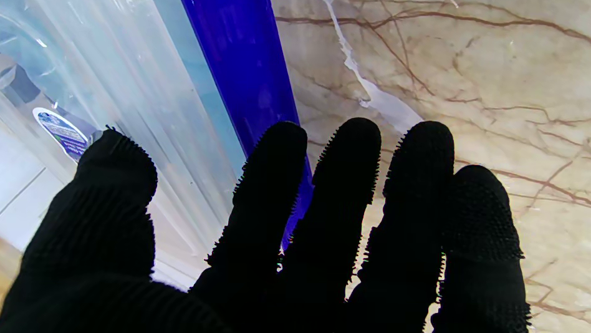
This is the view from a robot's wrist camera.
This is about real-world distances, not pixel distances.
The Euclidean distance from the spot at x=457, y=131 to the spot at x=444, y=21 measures 45 mm.
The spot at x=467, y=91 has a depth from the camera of 122 mm.
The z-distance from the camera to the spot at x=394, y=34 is 120 mm.
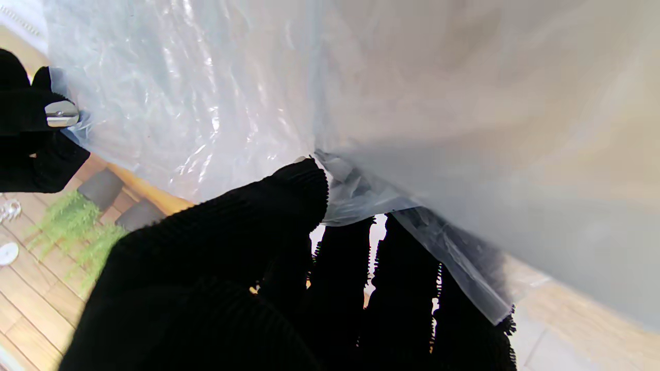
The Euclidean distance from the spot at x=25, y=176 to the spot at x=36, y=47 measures 438 mm.
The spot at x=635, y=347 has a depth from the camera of 238 mm.
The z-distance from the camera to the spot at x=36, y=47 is 441 mm.
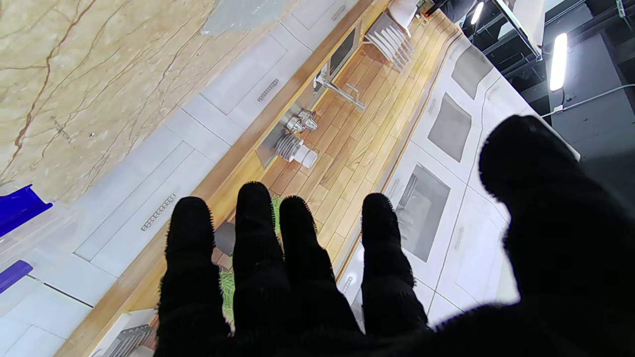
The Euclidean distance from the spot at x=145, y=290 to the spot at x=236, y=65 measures 500 mm.
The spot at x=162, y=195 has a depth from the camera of 500 mm.
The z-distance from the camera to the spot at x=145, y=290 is 461 mm.
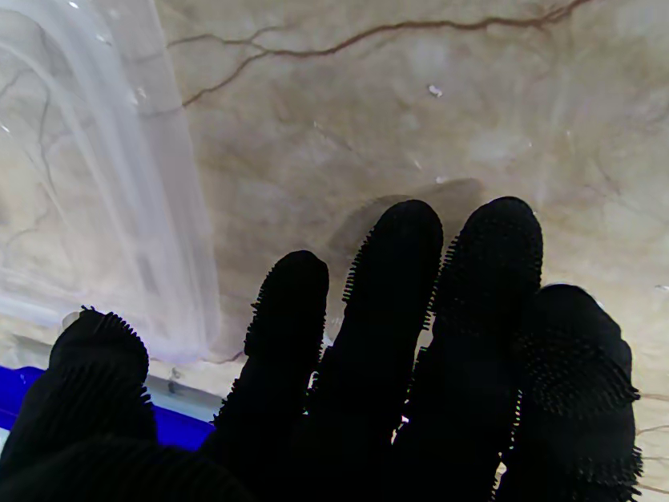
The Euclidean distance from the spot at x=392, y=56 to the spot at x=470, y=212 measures 43 mm.
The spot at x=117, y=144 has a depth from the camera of 120 mm.
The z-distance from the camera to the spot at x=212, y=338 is 176 mm.
